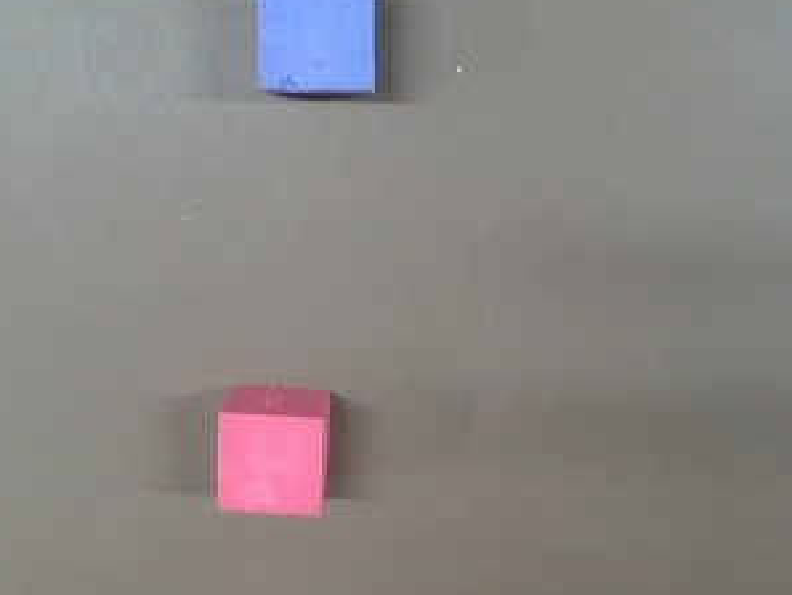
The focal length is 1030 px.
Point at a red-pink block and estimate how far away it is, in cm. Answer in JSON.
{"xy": [272, 471], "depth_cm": 58.5}
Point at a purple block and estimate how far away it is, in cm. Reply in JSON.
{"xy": [312, 14], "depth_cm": 53.7}
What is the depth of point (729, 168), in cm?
60.4
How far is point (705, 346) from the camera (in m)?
0.62
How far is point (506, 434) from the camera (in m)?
0.64
